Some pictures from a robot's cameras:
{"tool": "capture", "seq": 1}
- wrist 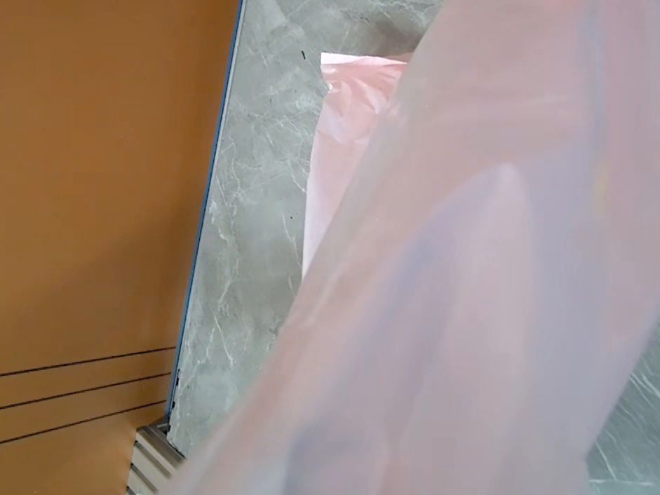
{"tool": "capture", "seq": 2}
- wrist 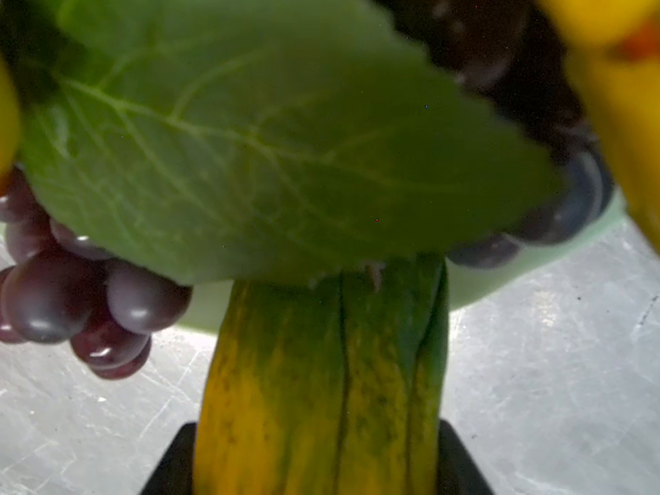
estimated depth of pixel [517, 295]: 186 mm
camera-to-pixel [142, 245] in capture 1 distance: 626 mm
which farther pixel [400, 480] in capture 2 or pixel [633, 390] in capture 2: pixel [633, 390] in capture 2
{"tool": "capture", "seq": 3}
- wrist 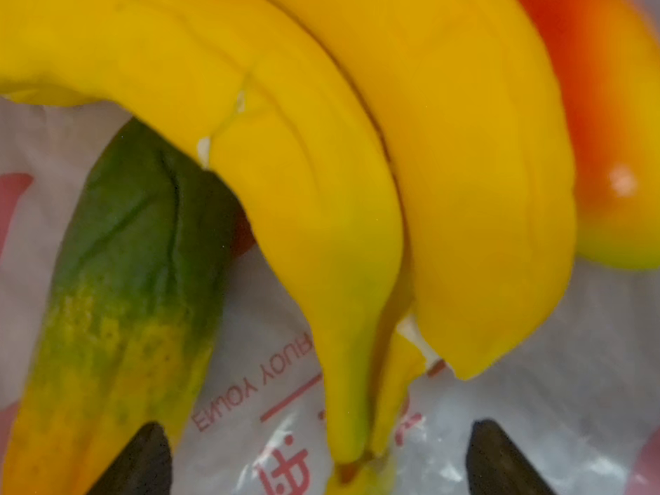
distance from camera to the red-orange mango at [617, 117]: 103 mm
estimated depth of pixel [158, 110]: 93 mm
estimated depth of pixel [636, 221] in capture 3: 109 mm
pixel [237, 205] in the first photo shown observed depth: 580 mm
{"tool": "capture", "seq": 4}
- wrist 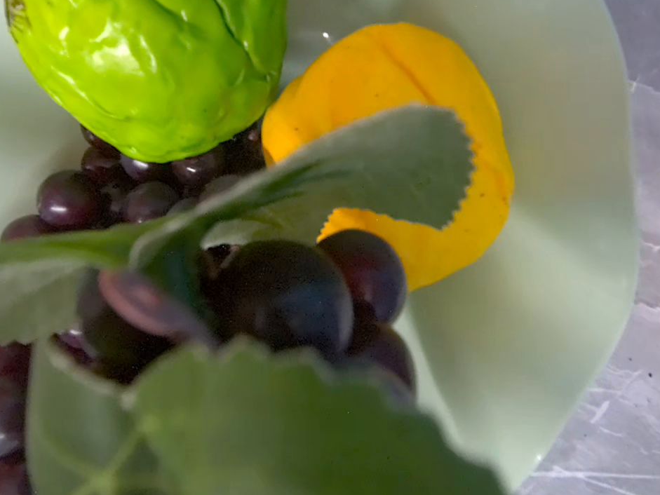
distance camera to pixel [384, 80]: 129 mm
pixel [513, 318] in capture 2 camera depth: 190 mm
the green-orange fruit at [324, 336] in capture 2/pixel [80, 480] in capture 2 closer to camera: the green-orange fruit at [324, 336] in capture 2
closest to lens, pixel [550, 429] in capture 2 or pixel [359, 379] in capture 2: pixel [359, 379] in capture 2
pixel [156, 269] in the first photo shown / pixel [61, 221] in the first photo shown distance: 141 mm
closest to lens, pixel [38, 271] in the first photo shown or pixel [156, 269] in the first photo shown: pixel [38, 271] in the first photo shown
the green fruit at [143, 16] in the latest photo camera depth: 99 mm
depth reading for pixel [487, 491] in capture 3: 94 mm
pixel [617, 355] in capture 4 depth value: 207 mm
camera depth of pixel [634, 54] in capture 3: 103 mm
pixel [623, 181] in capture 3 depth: 106 mm
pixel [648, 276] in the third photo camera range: 135 mm
